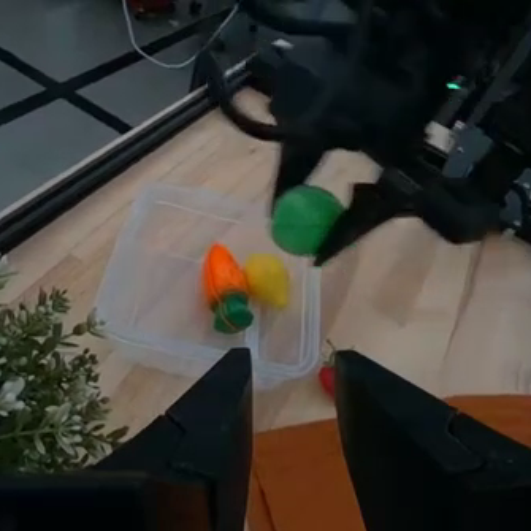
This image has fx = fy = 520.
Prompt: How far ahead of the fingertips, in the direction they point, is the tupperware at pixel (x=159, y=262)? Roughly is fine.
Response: 37 cm

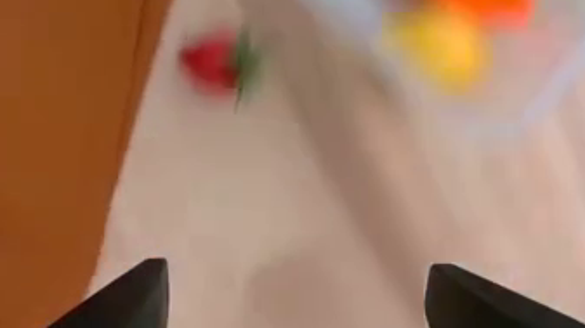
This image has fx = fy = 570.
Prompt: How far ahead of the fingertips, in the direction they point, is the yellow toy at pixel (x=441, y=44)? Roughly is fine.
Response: 18 cm

